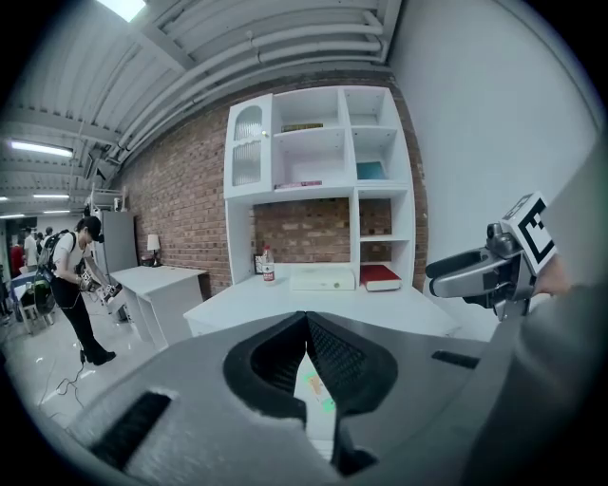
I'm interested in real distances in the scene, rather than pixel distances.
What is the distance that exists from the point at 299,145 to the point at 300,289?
0.830 meters

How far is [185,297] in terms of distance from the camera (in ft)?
3.053

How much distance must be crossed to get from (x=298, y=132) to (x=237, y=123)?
410 mm

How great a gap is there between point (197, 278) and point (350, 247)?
1.305 meters

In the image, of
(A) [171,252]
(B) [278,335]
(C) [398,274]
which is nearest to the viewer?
(B) [278,335]

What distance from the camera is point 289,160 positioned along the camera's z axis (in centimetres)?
90.1

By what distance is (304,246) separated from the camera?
3.329 feet

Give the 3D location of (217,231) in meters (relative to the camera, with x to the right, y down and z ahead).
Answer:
(-0.754, -0.093, 1.140)

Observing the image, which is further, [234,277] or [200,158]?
[200,158]

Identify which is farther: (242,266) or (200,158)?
(200,158)

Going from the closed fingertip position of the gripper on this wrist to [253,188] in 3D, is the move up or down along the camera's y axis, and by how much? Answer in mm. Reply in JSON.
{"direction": "up", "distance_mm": 331}

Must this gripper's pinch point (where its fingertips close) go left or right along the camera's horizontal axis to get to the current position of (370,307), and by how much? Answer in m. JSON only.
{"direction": "right", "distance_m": 0.256}

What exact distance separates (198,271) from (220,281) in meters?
0.254

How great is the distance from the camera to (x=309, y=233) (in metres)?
0.999

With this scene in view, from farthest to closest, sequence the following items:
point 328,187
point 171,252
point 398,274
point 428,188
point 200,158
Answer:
point 171,252 → point 200,158 → point 428,188 → point 398,274 → point 328,187

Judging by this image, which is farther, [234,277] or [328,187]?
[234,277]

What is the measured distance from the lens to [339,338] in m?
0.069

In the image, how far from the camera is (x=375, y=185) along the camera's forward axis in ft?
2.005

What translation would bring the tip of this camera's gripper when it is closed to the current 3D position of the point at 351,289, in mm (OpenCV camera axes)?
(229, 183, 552)

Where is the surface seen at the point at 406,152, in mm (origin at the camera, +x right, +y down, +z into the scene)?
(522, -456, 568)

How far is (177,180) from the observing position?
1.179 metres

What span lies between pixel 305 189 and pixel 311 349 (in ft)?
2.206

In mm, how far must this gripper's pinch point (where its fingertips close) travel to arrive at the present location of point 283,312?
465

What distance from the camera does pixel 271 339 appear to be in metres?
0.069

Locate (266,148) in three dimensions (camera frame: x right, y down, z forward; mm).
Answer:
(-194, -489, 661)

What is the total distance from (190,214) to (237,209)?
0.769 m

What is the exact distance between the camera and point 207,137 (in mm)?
1072
